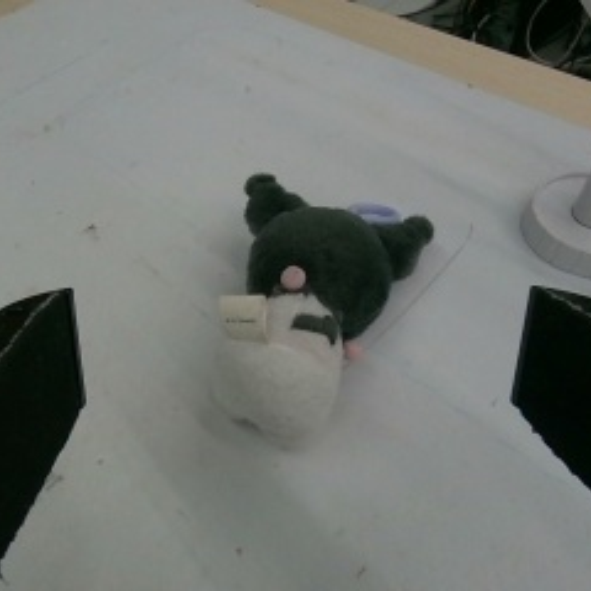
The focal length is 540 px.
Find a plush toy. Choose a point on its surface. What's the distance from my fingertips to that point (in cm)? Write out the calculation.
Where the fingertips would meet: pixel (283, 326), depth ≈ 11.2 cm
Plush toy: pixel (331, 257), depth ≈ 21.1 cm
Forward = object depth - fingertip depth = 21.1 - 11.2 = 9.9 cm
Right of the fingertips ≈ 2.7 cm
Down from the fingertips ≈ -2.1 cm
Straight-line distance = √(forward² + right² + down²) = √(9.9² + 2.7² + (-2.1)²) = 10.5 cm
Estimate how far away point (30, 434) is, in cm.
8.1
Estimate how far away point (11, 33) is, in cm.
47.2
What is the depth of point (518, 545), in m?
0.188
